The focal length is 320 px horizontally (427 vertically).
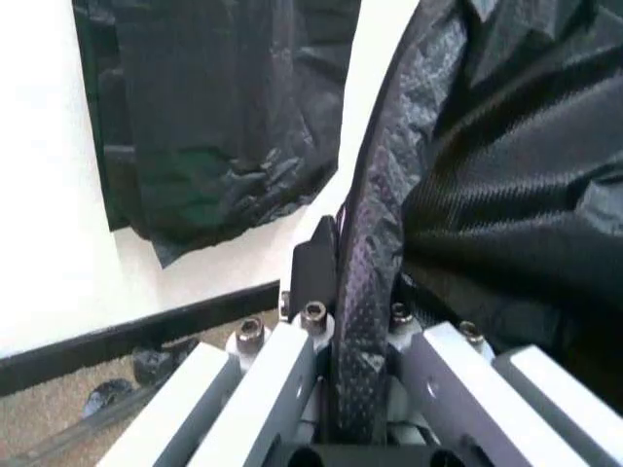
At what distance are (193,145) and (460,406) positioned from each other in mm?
330

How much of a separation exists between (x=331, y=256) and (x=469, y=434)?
0.208 ft

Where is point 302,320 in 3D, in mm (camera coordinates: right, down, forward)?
(-3, 19, 96)

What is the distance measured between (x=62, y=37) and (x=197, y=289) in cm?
32.1

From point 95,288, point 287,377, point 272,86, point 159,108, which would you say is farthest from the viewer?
point 95,288

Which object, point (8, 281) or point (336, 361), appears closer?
point (336, 361)

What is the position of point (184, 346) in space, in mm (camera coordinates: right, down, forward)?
(-218, 144, 539)

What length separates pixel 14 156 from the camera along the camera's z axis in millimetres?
322

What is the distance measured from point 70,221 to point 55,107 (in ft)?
0.349

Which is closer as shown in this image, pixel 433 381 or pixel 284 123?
pixel 433 381

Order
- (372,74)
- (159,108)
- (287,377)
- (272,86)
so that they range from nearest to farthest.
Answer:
1. (287,377)
2. (159,108)
3. (272,86)
4. (372,74)

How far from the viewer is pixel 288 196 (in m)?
0.433

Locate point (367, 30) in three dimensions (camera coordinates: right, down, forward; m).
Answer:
(0.085, -0.230, 0.466)

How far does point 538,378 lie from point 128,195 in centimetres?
38.1

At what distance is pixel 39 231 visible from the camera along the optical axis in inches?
14.31

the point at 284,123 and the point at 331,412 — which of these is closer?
the point at 331,412

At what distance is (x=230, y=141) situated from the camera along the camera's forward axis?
0.356 metres

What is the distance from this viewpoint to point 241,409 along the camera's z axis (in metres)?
0.065

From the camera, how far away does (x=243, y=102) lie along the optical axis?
0.351m

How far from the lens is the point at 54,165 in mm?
343

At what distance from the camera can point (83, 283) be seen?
0.421 metres

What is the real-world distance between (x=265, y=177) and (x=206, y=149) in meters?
0.076

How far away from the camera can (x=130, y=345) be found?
1.652ft
